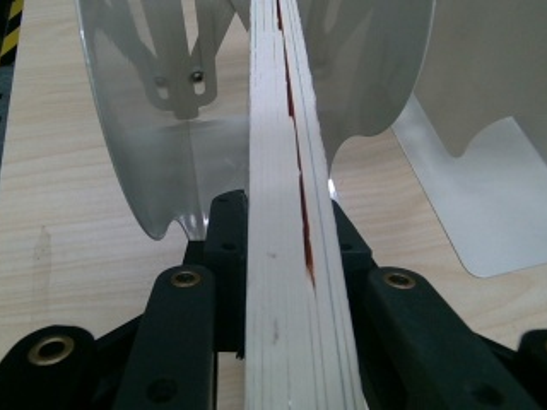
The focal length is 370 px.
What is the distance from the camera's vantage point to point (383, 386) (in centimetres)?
6.8

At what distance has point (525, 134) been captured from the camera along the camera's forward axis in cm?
26.5

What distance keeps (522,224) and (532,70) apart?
4.04 inches

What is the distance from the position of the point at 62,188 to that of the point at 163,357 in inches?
8.15

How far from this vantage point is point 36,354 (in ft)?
0.186

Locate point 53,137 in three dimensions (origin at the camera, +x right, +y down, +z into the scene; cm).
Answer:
(-14.8, -4.6, 23.8)

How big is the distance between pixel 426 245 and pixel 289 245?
0.172 m

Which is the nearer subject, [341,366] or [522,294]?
[341,366]

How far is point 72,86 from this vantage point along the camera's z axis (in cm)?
25.8

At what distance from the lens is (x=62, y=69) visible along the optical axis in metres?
0.265

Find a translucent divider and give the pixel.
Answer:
(161, 154)

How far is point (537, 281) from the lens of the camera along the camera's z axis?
220 mm

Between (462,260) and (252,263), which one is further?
(462,260)

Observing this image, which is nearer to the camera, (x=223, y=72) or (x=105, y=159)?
(x=105, y=159)

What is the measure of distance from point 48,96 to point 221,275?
24.6 centimetres

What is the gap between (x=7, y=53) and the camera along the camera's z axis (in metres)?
1.056

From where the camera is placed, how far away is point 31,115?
0.244m

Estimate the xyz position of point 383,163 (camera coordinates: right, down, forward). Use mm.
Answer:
(71, -27, 248)

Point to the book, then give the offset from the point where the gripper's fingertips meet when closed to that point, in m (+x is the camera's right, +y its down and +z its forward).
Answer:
(289, 257), offset (0.004, 0.003, -0.039)
